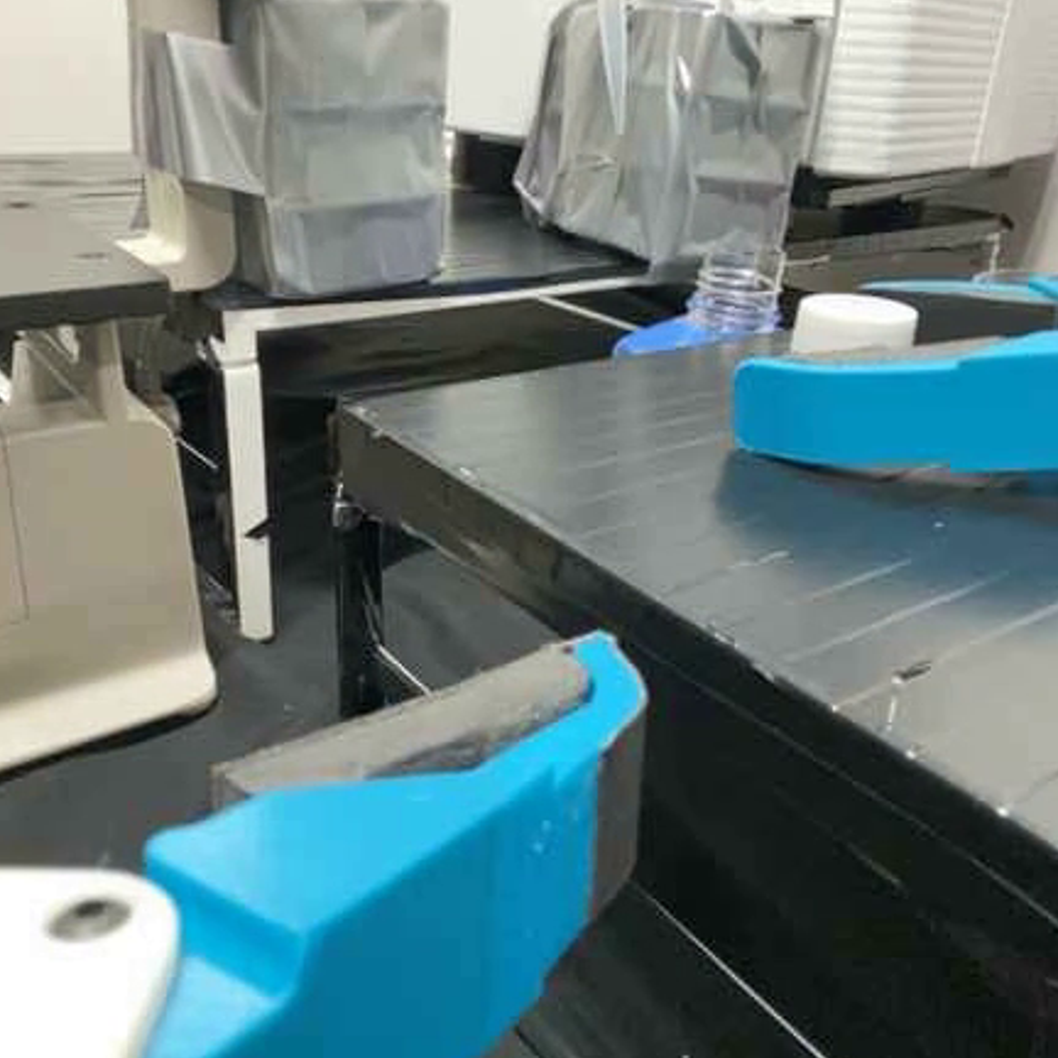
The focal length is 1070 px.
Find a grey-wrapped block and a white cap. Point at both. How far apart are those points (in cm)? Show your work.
Grey-wrapped block: pixel (701, 165), depth: about 50.2 cm
White cap: pixel (831, 319), depth: about 35.0 cm
Gap across the image: about 10.2 cm
Depth gap = 50.2 - 35.0 = 15.2 cm
Straight-line distance = sqrt(gap across the image^2 + depth gap^2) = sqrt(10.2^2 + 15.2^2) = 18.3 cm
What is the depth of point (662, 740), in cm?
23.4
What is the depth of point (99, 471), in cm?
39.4
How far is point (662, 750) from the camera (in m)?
0.235
